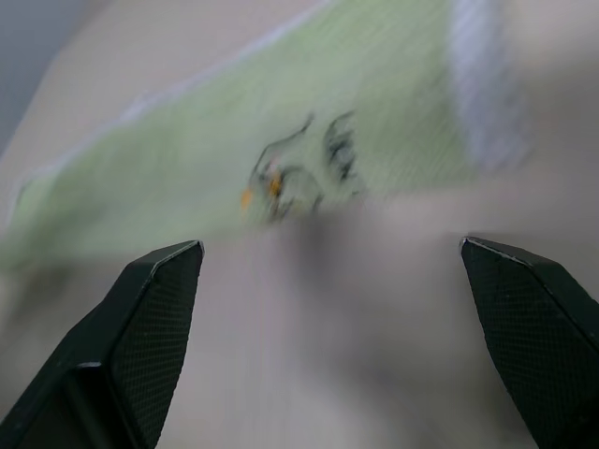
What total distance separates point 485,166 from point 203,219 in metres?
0.119

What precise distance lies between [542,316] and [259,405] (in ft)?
0.291

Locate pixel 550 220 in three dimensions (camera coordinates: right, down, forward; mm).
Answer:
(60, -1, 86)

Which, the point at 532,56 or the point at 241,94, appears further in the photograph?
the point at 241,94

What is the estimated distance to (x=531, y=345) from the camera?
0.070 metres

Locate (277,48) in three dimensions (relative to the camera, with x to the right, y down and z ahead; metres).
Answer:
(-0.008, -0.086, 0.180)

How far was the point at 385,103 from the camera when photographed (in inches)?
4.79

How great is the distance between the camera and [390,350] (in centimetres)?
10.0

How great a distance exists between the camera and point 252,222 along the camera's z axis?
150 mm

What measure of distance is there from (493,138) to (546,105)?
1.4 centimetres

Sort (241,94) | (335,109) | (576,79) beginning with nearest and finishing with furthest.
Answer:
(576,79) → (335,109) → (241,94)

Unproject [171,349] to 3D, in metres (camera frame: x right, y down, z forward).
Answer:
(-0.026, 0.027, 0.077)

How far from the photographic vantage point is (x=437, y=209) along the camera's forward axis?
0.103 meters

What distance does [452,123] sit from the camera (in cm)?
10.5

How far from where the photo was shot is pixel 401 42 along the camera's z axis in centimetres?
12.5

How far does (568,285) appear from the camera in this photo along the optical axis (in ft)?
0.220

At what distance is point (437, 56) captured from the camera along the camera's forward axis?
4.44 inches

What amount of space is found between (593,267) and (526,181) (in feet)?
0.080

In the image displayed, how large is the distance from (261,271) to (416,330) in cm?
6.2

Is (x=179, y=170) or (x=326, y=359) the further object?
(x=179, y=170)

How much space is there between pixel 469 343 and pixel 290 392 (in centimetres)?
5.6

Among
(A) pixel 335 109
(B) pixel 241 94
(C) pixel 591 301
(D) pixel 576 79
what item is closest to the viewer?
(C) pixel 591 301
